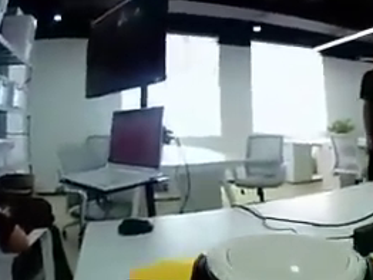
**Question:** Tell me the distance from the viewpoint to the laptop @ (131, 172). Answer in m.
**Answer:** 1.11 m

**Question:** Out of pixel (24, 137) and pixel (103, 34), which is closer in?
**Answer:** pixel (103, 34)

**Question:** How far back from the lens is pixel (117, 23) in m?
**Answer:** 1.14 m

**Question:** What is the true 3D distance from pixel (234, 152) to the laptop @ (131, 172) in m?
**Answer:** 3.92 m

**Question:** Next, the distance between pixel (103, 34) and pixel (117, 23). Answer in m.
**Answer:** 0.13 m

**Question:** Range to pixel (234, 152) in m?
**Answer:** 4.91 m

